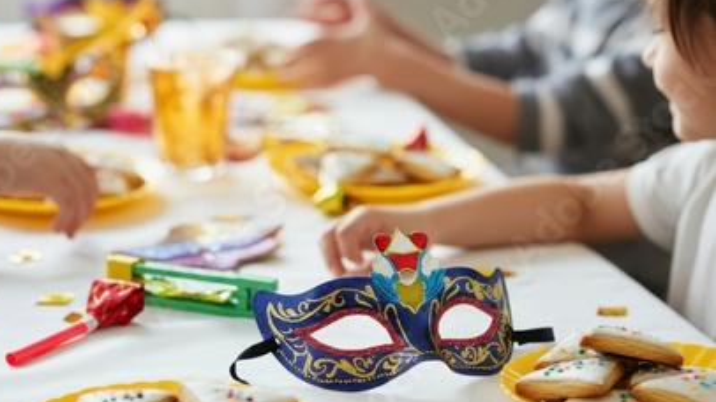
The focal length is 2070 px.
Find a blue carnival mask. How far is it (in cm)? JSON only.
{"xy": [395, 311], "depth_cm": 129.9}
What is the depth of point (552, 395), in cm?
122.7
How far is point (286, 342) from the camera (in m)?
1.291
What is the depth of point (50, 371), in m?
1.308
